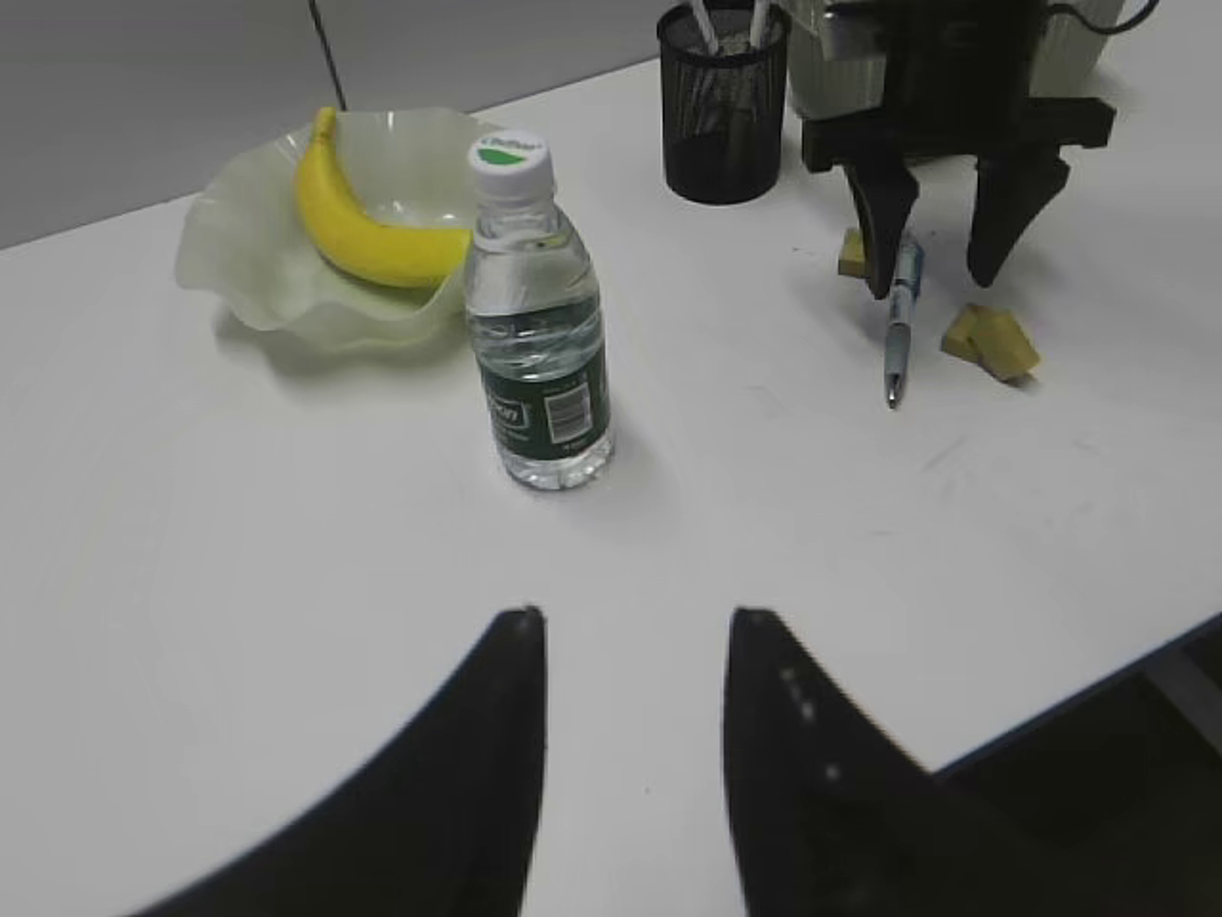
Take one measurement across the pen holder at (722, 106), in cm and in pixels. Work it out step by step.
Actual span ≈ 7.5 cm
Opposite edges: (661, 103), (783, 103)
Span in the image = 783 - 661 = 122 px
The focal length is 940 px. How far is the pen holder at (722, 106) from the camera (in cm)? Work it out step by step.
Depth = focal length × actual span / span in the image = 940 × 7.5 / 122 = 57.8 cm
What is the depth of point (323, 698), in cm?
38.8
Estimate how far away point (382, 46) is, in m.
0.660
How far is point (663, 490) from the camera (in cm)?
45.1
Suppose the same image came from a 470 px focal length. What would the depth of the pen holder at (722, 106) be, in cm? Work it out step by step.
Depth = focal length × actual span / span in the image = 470 × 7.5 / 122 = 28.9 cm
